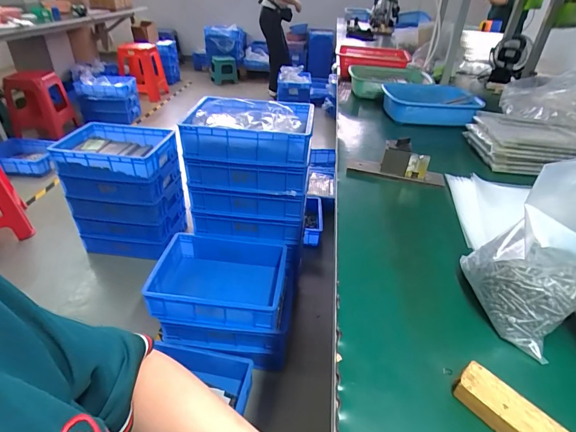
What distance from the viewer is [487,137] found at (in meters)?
0.863

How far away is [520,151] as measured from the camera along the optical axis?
80.6 cm

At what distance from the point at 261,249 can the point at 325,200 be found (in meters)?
0.668

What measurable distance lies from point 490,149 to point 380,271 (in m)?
0.501

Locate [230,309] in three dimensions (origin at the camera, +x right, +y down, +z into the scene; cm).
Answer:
(-17.1, 27.9, 104.8)

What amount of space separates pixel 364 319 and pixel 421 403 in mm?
117

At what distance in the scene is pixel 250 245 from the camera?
1.274m

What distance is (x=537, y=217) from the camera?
0.396 metres

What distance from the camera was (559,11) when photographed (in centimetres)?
114.0

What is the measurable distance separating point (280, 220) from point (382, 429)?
89.1 cm

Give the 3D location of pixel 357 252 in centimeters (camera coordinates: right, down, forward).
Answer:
(11.1, 5.8, 56.3)

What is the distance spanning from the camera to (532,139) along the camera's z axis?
0.793 metres

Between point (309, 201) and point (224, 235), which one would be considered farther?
point (309, 201)

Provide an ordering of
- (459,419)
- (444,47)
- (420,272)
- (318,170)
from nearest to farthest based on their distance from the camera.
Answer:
(459,419) < (420,272) < (444,47) < (318,170)

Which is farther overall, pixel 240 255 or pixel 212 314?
pixel 240 255

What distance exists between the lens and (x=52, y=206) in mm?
2057

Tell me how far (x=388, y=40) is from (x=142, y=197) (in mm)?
1744

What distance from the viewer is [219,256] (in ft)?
4.256

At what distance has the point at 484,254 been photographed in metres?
0.477

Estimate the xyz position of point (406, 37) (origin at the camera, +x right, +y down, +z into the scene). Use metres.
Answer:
(0.541, -0.813, 1.611)

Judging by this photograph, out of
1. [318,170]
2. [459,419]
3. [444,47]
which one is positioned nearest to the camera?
[459,419]

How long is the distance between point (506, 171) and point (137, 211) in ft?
4.236

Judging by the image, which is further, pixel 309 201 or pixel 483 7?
pixel 483 7
